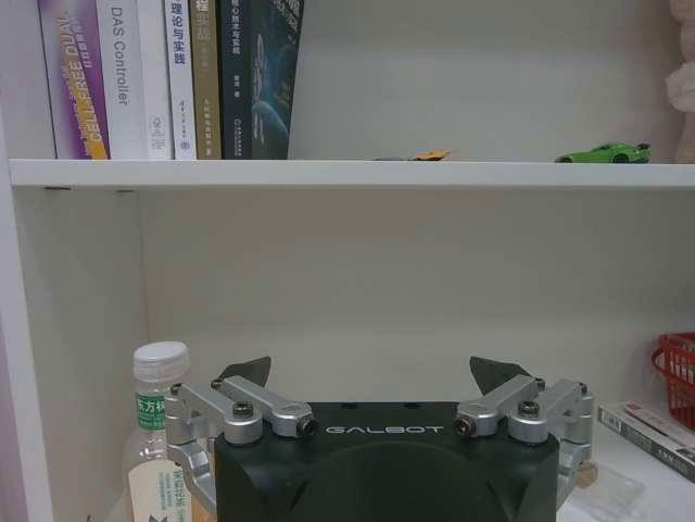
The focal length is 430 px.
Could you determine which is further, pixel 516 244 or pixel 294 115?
pixel 516 244

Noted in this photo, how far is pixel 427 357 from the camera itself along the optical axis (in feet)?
1.99

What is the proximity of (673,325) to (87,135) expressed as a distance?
2.613 ft

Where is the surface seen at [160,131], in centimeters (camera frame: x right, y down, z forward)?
(-15.5, -11.1, 34.9)

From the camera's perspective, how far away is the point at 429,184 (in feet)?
1.08

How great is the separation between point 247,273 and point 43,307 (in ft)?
0.84

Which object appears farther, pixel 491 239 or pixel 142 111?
pixel 491 239

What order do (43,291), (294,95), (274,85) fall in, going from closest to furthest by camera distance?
(43,291) → (274,85) → (294,95)

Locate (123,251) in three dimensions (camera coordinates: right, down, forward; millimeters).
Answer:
(-254, -16, 479)

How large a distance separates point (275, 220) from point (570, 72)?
440mm

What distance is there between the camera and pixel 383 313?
1.935 feet

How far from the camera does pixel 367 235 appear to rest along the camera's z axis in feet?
1.87

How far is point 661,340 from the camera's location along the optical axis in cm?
60.9

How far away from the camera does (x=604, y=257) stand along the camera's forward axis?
615 millimetres

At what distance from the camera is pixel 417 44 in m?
0.54

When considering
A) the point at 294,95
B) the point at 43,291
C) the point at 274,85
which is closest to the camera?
the point at 43,291

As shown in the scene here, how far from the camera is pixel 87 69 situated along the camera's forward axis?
1.119 feet

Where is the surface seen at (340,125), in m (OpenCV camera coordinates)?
(-0.011, -0.180, 0.546)

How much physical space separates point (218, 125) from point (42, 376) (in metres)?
0.24

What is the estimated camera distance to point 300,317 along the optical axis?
577 millimetres

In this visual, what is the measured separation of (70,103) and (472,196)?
460 mm

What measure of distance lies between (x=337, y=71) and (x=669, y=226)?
52.6cm

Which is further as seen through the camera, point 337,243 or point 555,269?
point 555,269
